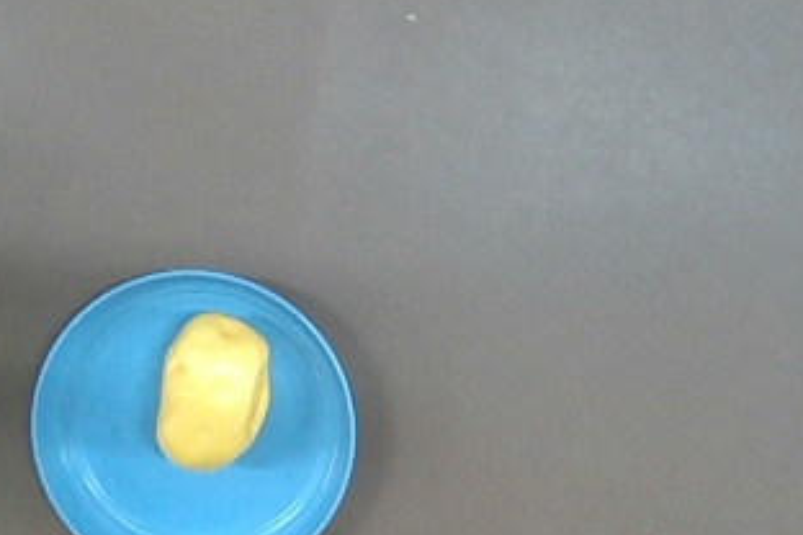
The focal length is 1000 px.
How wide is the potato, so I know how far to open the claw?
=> 6.3 centimetres
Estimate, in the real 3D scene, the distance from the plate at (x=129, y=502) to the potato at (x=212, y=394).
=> 11.4 centimetres
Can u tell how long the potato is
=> 8.9 centimetres
